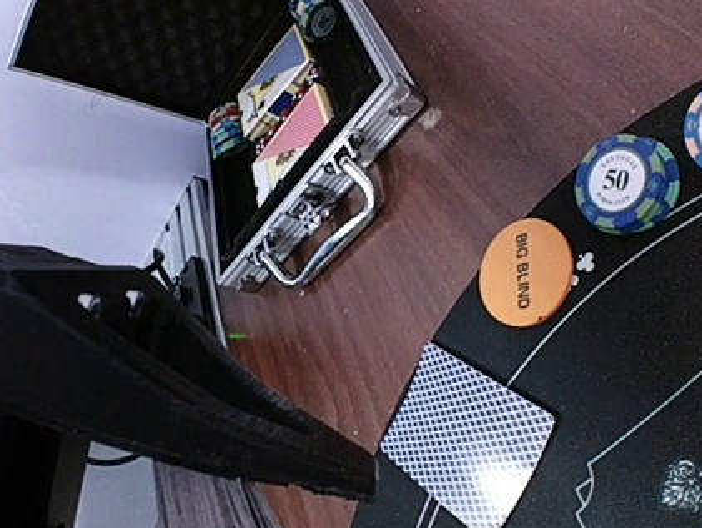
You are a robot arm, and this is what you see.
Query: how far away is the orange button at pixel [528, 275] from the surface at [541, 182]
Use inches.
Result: 1.8 in
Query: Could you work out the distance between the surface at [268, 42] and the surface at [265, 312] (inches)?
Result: 9.4 in
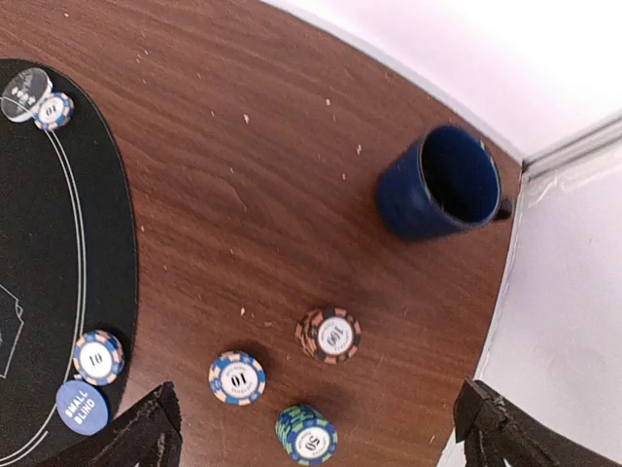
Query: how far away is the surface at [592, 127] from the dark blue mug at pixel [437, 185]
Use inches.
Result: 9.6 in
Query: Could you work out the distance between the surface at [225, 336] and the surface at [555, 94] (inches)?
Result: 16.8 in
